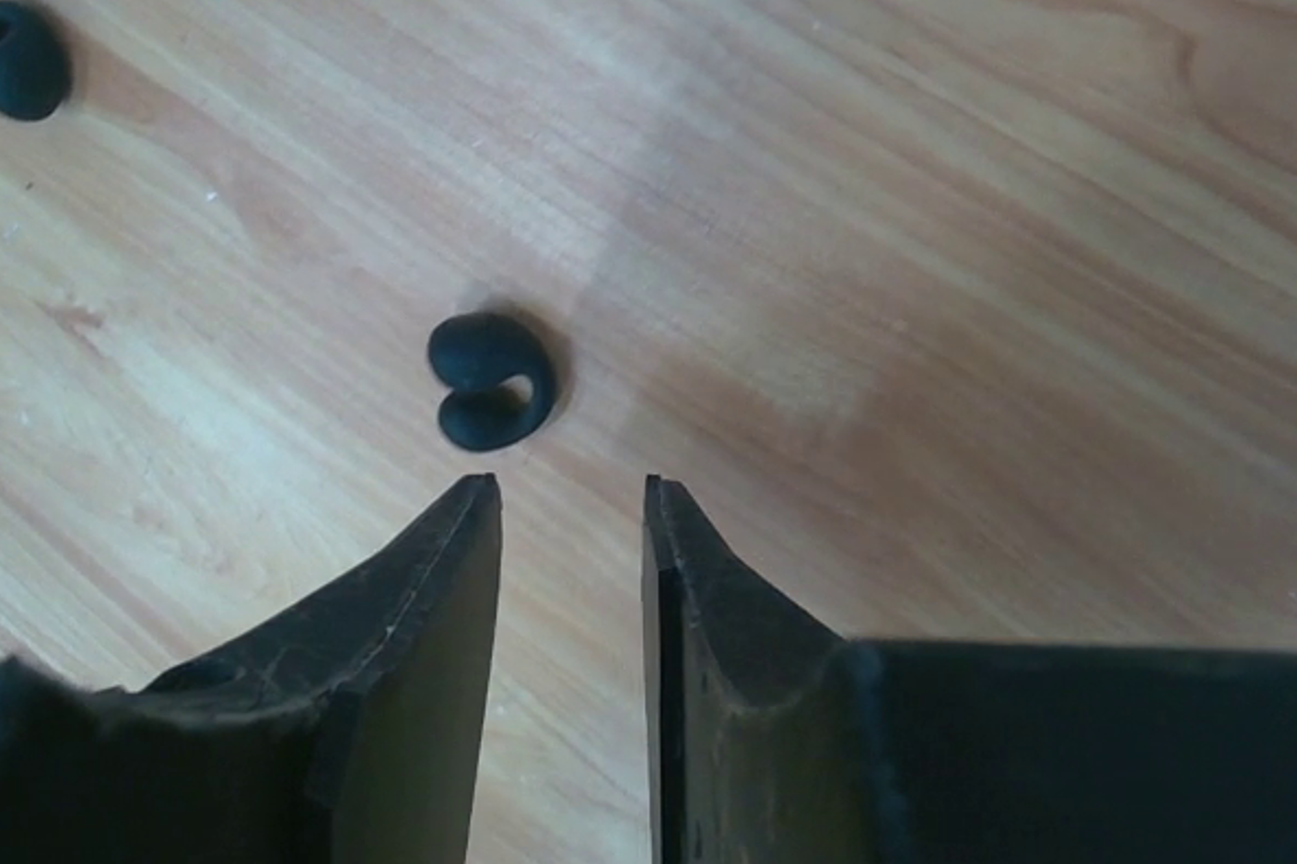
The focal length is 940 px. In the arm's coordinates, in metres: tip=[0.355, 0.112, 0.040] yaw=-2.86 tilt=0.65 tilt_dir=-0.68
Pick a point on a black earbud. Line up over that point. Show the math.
Black earbud: at (486, 348)
Where the gripper would land: (619, 440)
Gap right in the image ≈ -0.021 m
Gap up in the image ≈ 0.018 m
Image right, in the arm's axes = (cos(yaw), sin(yaw)) = (cos(-2.86), sin(-2.86)) = (-0.961, -0.278)
Image up, in the arm's axes = (-sin(yaw), cos(yaw)) = (0.278, -0.961)
Move = gap right · image right + gap up · image up = -0.021 · (-0.961, -0.278) + 0.018 · (0.278, -0.961) = (0.025, -0.011) m
New position = tip + move = (0.355, 0.112) + (0.025, -0.011) = (0.380, 0.101) m
Length of the move = √(0.025² + (-0.011)²) = 0.027 m
Lined up to begin with (within 0.02 m)? 0.027 ≥ 0.02, so no
